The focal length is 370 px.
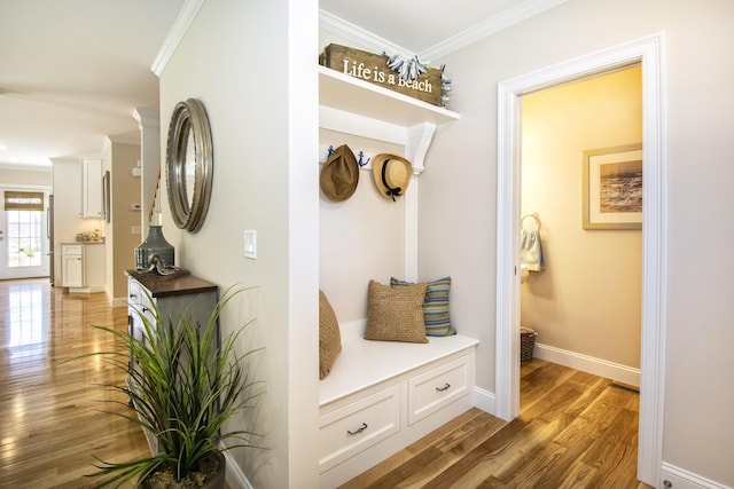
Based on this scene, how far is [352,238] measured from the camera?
2379 millimetres

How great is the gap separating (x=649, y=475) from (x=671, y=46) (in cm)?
188

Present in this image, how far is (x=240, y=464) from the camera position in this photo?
1652 mm

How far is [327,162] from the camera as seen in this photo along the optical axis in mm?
2092

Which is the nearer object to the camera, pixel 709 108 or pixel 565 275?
pixel 709 108

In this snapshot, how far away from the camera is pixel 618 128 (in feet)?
8.82

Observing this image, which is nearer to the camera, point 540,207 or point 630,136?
point 630,136

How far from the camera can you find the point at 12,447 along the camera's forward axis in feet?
6.33

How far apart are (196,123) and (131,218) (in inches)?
167

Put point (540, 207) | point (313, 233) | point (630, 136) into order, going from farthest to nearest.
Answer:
point (540, 207) → point (630, 136) → point (313, 233)

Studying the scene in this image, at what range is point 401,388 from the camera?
1873 millimetres

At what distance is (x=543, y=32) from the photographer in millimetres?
1987

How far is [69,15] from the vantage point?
6.93 ft

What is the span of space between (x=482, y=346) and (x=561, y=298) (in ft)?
3.89

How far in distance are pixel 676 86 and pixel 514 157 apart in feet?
2.44

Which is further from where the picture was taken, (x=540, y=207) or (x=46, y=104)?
(x=46, y=104)

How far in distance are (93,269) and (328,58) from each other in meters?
6.36

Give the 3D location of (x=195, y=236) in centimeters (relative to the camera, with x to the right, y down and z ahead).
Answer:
(-103, -5, 221)

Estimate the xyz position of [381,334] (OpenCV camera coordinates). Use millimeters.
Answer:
(89, 565, 2289)

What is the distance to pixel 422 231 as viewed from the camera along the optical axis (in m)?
2.65

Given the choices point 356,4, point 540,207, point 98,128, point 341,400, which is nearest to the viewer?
point 341,400

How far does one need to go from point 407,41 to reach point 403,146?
0.67 metres

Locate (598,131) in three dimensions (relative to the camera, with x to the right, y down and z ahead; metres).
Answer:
(1.76, -0.86, 2.79)
